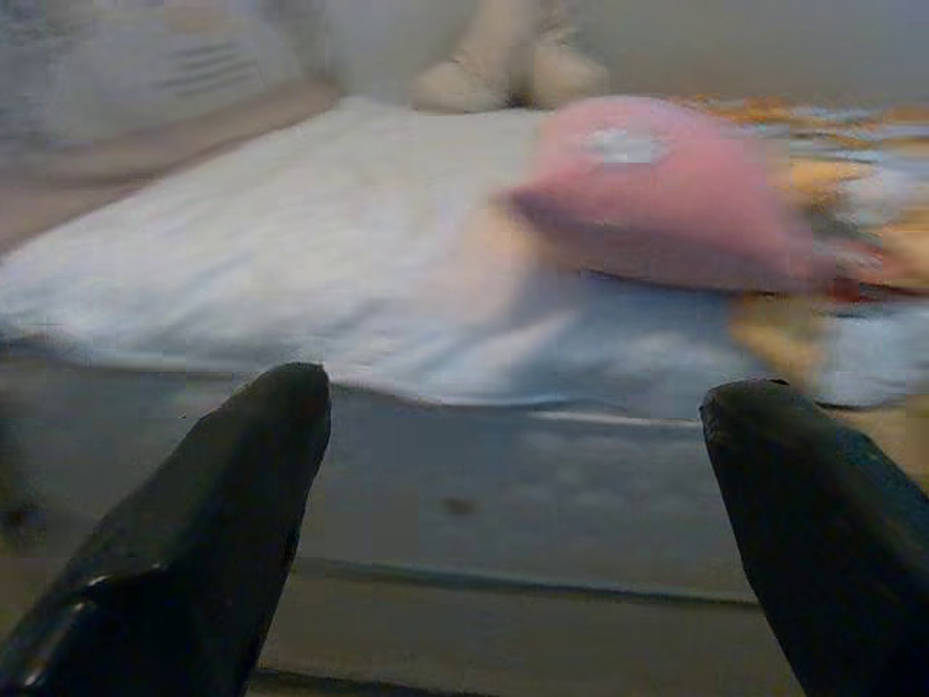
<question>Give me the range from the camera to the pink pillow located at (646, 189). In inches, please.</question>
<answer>Estimated at 19.1 inches.</answer>
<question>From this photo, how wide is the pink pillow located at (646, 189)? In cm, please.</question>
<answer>Just about 22.1 centimeters.</answer>
